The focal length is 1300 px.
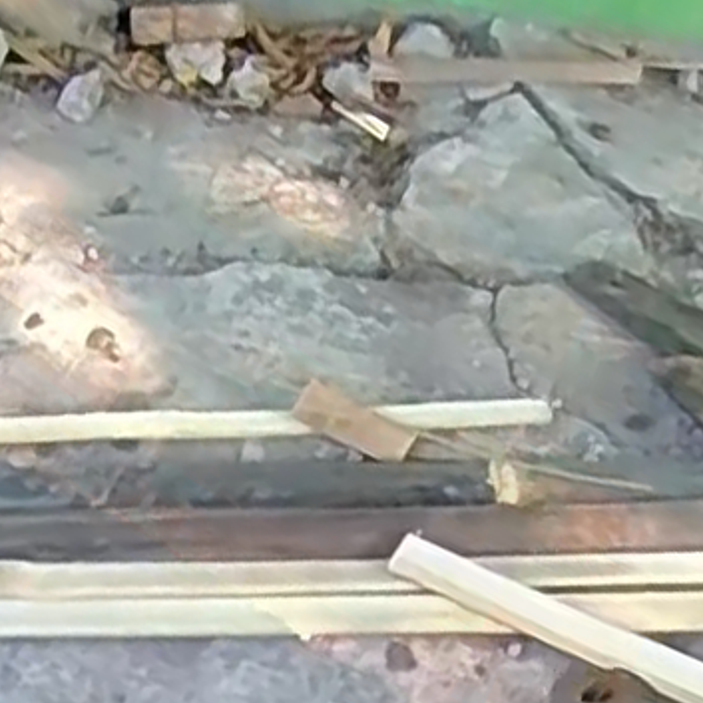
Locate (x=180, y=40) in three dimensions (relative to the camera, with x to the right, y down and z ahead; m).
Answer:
(-0.140, -0.253, 1.079)

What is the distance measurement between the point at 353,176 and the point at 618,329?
0.263 m

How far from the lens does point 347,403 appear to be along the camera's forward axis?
2.634ft

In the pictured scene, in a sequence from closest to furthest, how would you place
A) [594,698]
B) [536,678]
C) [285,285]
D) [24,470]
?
[594,698] → [536,678] → [24,470] → [285,285]

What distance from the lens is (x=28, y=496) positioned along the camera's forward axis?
30.02 inches

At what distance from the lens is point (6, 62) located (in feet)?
3.526

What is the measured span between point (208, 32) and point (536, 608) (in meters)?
0.591

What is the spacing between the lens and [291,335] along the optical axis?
867 millimetres

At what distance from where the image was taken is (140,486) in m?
0.771

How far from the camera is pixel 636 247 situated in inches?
36.78

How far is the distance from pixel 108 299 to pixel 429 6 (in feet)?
1.324

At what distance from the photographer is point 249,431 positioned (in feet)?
2.635

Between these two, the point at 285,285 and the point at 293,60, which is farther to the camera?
the point at 293,60

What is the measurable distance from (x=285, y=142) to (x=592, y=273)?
28.0 cm

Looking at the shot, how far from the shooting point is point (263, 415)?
2.632ft

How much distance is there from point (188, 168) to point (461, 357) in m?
0.287

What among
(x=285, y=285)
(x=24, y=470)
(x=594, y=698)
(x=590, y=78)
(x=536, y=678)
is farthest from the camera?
(x=590, y=78)

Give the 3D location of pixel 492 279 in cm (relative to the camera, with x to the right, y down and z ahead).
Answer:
(9.9, -5.0, 91.6)

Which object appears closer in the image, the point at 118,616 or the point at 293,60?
the point at 118,616

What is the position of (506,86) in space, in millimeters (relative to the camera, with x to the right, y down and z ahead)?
(125, -212, 1061)

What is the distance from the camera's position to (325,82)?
1.088m

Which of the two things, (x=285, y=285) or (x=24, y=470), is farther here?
(x=285, y=285)

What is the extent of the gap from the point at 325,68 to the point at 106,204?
9.24 inches
